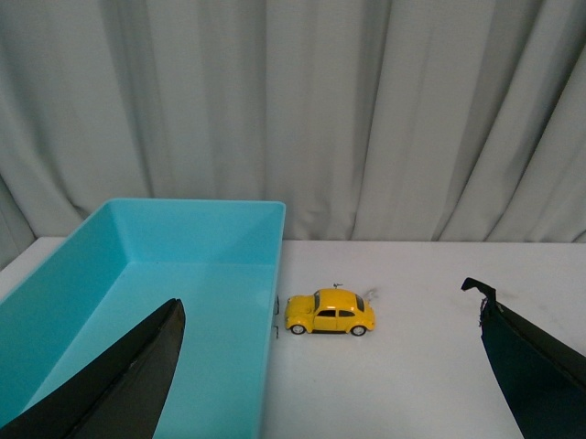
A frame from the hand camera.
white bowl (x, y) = not in frame
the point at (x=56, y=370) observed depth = 0.375 metres
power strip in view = no
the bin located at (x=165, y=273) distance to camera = 0.514 metres
